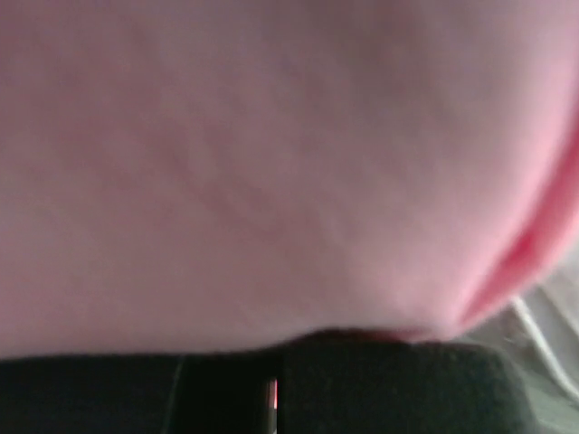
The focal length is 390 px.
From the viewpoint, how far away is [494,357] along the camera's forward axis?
1.28 inches

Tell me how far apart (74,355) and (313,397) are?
2.1 centimetres

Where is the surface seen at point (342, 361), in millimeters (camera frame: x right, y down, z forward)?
(5, 12, 33)

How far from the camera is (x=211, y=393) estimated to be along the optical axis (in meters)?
0.044

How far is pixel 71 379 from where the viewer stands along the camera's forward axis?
1.27 inches

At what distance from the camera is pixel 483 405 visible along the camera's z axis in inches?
1.18

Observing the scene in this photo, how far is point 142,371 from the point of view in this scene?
3.3 cm

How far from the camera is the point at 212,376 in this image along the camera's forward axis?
0.044 meters

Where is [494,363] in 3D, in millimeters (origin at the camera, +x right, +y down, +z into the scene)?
(18, 13, 33)

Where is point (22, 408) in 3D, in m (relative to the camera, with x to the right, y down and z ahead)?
(-0.021, 0.015, 0.031)

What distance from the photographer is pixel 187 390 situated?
3.5 centimetres

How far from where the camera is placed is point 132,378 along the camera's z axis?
32mm

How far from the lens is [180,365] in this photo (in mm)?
34
